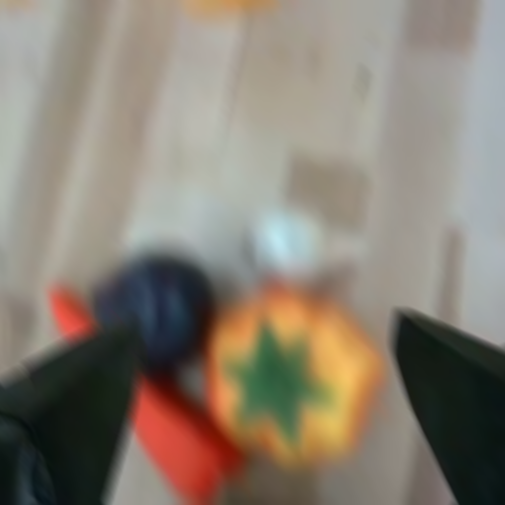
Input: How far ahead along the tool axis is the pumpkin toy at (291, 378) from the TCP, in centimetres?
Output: 6.0 cm
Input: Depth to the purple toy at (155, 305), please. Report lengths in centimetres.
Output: 20.3 cm
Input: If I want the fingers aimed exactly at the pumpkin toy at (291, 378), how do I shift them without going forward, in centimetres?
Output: right 1.6 cm and down 5.4 cm
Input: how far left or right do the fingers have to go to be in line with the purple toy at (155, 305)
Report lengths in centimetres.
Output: left 4.2 cm
